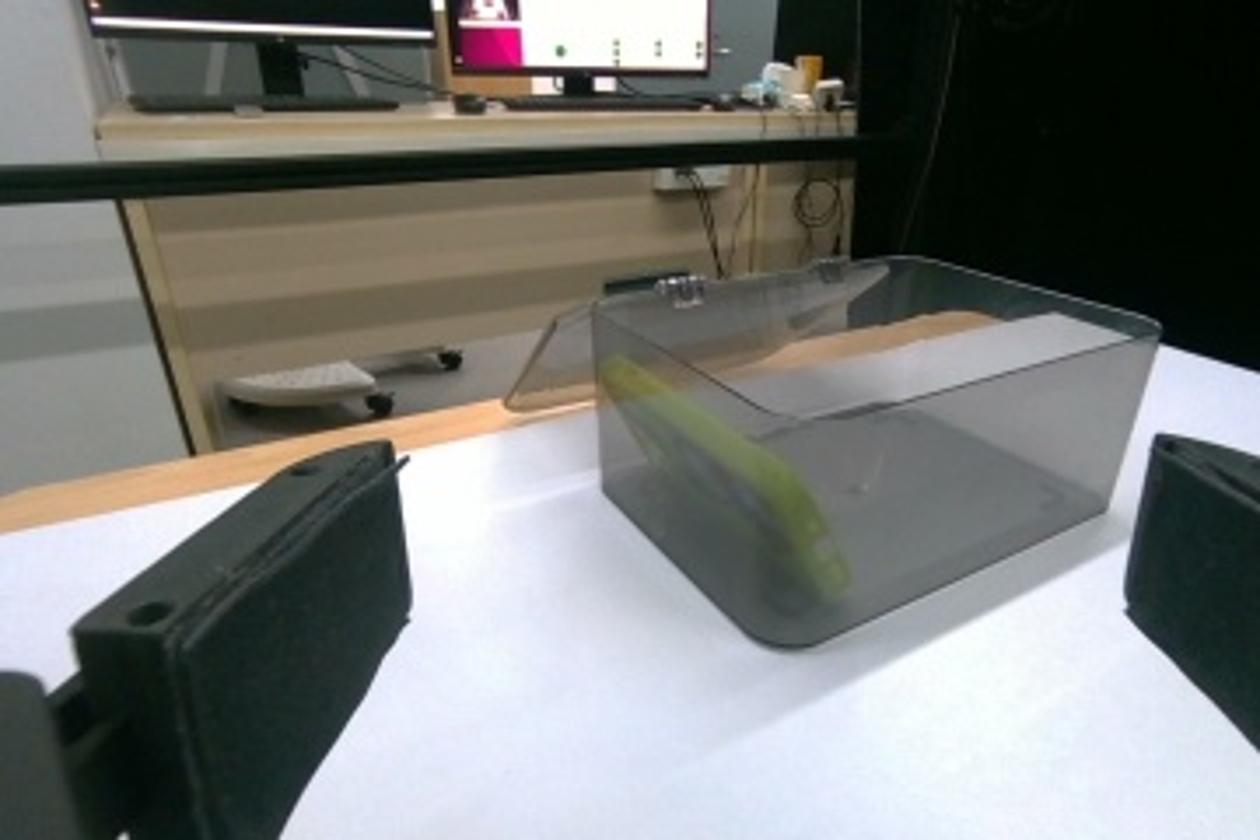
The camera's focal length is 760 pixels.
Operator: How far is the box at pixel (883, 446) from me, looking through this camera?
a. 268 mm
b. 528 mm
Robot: a. 268 mm
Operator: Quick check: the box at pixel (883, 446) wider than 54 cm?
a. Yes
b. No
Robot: b. No
